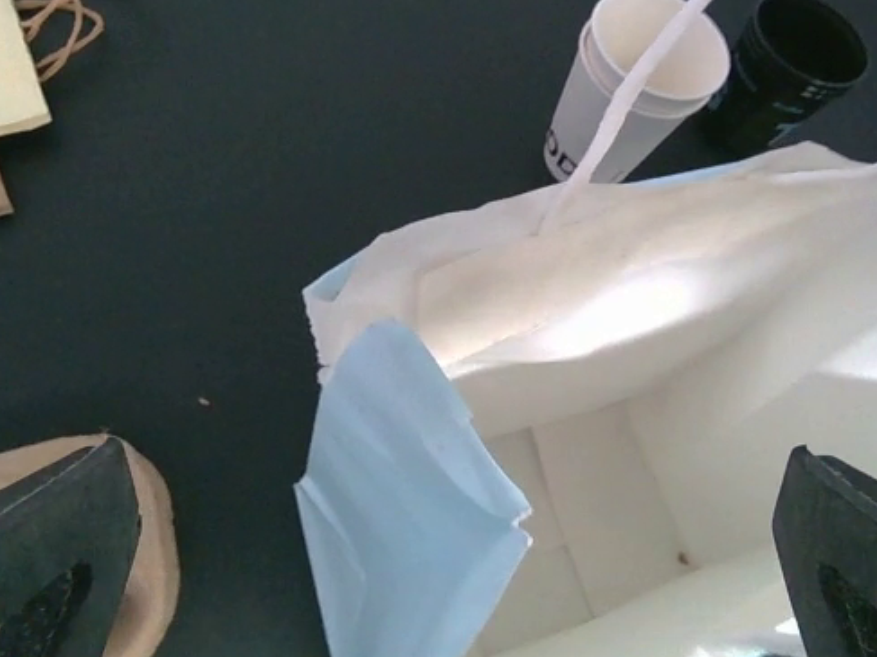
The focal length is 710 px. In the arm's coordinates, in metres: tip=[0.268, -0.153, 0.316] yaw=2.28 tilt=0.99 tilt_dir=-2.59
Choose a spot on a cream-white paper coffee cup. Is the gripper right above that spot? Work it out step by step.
Cream-white paper coffee cup: at (629, 15)
Where the gripper would land: (329, 603)
Offset right in the picture ≈ 0.146 m
Offset up in the picture ≈ 0.322 m
Picture right, in the arm's axes = (cos(yaw), sin(yaw)) = (cos(2.28), sin(2.28)) = (-0.651, 0.759)
Picture up, in the arm's axes = (-sin(yaw), cos(yaw)) = (-0.759, -0.651)
Move = offset right * picture right + offset up * picture up = 0.146 * (-0.651, 0.759) + 0.322 * (-0.759, -0.651) = (-0.339, -0.099) m
New position = tip + move = (0.268, -0.153) + (-0.339, -0.099) = (-0.071, -0.252) m
Distance to move = sqrt((-0.339)^2 + (-0.099)^2) = 0.353 m
Lined up (within 0.02 m)? 0.353 >= 0.02, so no
